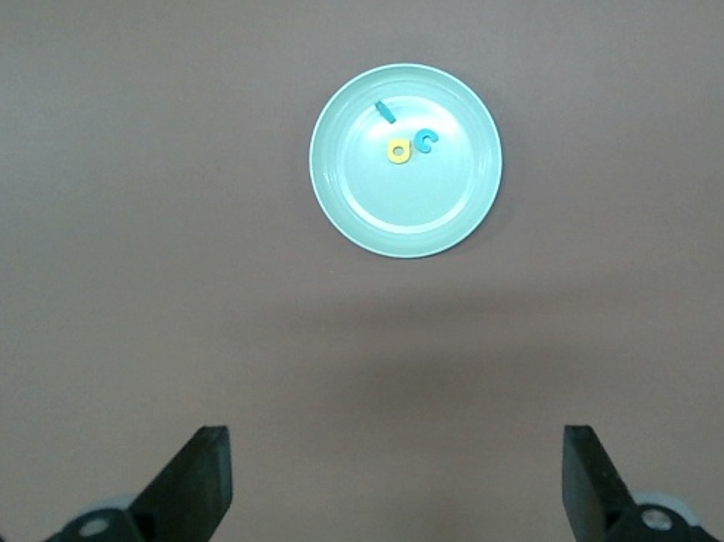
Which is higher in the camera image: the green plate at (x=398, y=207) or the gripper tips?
the green plate at (x=398, y=207)
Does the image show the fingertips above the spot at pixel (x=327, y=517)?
yes
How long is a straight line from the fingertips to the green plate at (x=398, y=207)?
about 44.2 cm
